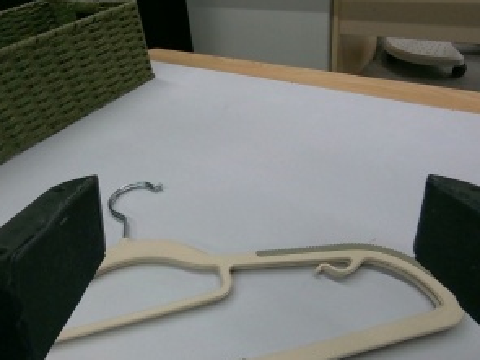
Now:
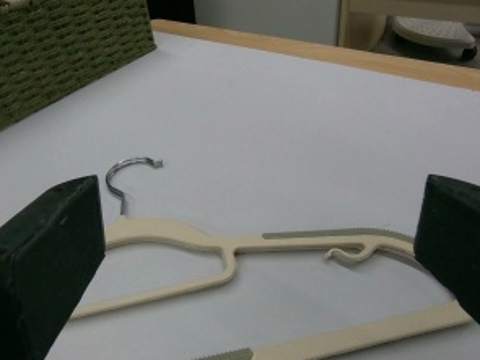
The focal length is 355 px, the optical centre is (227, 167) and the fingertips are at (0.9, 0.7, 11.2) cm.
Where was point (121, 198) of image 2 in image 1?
[123, 222]
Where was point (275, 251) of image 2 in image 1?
[269, 268]
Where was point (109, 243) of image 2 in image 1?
[112, 261]
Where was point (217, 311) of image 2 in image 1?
[214, 326]
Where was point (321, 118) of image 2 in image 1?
[311, 140]
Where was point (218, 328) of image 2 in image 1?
[216, 341]
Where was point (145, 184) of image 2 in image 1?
[146, 208]
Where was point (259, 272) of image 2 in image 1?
[254, 288]
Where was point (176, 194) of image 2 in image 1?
[175, 216]
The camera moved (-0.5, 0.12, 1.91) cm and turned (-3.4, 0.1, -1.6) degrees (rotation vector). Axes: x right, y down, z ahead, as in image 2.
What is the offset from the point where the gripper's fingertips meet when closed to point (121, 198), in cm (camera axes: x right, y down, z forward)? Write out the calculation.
Same point in image 1: (123, 222)
Lens distortion: small
Without the rotation = (123, 222) rotated by (3.4, -0.1, 1.6) degrees = (122, 198)
Parallax in x = 122 − 121 = 1 px, too small to triangulate
Estimated depth ≈ 30.1 cm
Right of the camera = (x − centre x) × depth / focal length = (121 − 227) × 30.1 / 355 = -9.0 cm
Down from the camera = (y − centre y) × depth / focal length = (198 − 167) × 30.1 / 355 = 2.6 cm
Offset = (right, down, depth) − fingertips = (-9.0, 2.6, 30.1) − (0.9, 0.7, 11.2) = (-9.9, 1.9, 18.9) cm
Between the fingers? no
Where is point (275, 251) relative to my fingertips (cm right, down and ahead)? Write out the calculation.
Same point in image 1: (269, 268)
Lens distortion: small
Without the rotation = (269, 268) rotated by (3.4, -0.1, 1.6) degrees = (265, 247)
Parallax in x = 265 − 275 = -10 px
Pixels from centre = 265 − 227 = 38 px
Depth = (focal length × move right − pixels from centre × move ahead) / parallax = (355 × (-0.5) − 38 × 1.91) / (-10) = (-177.5 − 72.58) / (-10) = -250.08 / (-10) = 25.0 cm
Right of the camera = (x − centre x) × depth / focal length = (275 − 227) × 25.0 / 355 = 3.4 cm
Down from the camera = (y − centre y) × depth / focal length = (251 − 167) × 25.0 / 355 = 5.9 cm
Offset = (right, down, depth) − fingertips = (3.4, 5.9, 25.0) − (0.9, 0.7, 11.2) = (2.5, 5.2, 13.8) cm
Between the fingers? no
